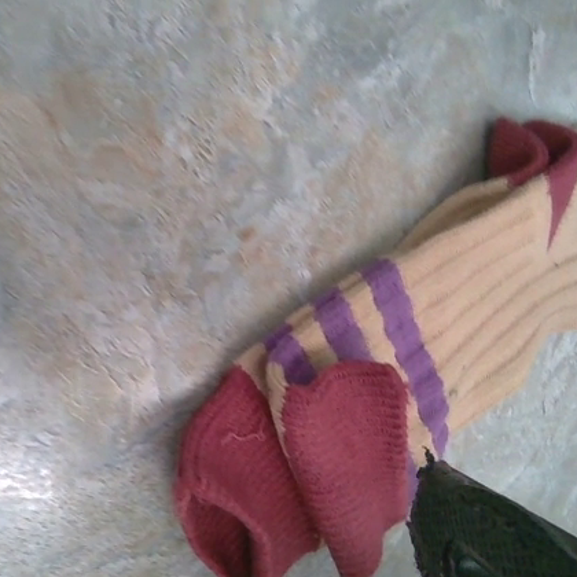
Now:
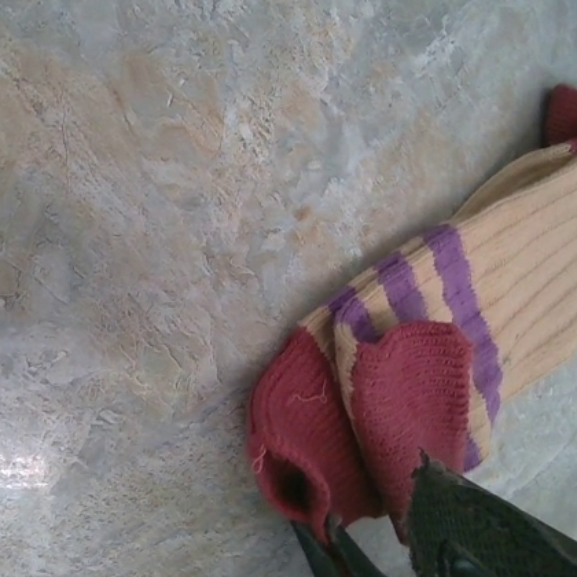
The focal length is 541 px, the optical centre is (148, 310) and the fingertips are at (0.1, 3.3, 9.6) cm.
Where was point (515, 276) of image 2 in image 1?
[459, 309]
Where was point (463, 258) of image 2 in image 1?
[404, 293]
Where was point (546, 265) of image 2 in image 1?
[490, 297]
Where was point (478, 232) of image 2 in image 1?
[418, 267]
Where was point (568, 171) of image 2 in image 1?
[504, 205]
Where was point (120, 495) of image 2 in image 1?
[57, 517]
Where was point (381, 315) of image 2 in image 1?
[318, 352]
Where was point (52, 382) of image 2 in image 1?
out of view
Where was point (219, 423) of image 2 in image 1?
[161, 445]
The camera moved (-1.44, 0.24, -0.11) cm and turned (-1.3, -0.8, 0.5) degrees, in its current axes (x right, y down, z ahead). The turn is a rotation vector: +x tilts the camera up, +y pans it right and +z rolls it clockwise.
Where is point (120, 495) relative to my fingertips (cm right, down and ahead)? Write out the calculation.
Match in image 1: (57, 517)
Lens distortion: small
Corrected for the turn = (57, 517) rotated by (1.3, 0.8, -0.5) degrees = (67, 503)
Parallax in x = 67 − 120 = -53 px
Pixels from centre = 67 − 148 = -81 px
Depth = (focal length × move right − pixels from centre × move ahead) / parallax = (541 × (-1.44) − (-81) × (-0.11)) / (-53) = (-779.04 − 8.91) / (-53) = -787.95 / (-53) = 14.9 cm
Right of the camera = (x − centre x) × depth / focal length = (120 − 148) × 14.9 / 541 = -0.8 cm
Down from the camera = (y − centre y) × depth / focal length = (495 − 310) × 14.9 / 541 = 5.1 cm
From the fingertips = (right, down, depth) − fingertips = (-0.8, 5.1, 14.9) − (0.1, 3.3, 9.6) = (-0.9, 1.8, 5.3) cm
Is that point where the fingertips would close? no
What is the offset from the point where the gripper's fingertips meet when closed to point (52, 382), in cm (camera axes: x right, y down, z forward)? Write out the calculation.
Match in image 1: out of view, so can't triangulate
Depth ≈ 13.5 cm
Right of the camera = (x − centre x) × depth / focal length = (52 − 148) × 13.5 / 541 = -2.4 cm
Down from the camera = (y − centre y) × depth / focal length = (382 − 310) × 13.5 / 541 = 1.8 cm
From the fingertips = (right, down, depth) − fingertips = (-2.4, 1.8, 13.5) − (0.1, 3.3, 9.6) = (-2.5, -1.5, 3.9) cm
Is that point where the fingertips would close? no
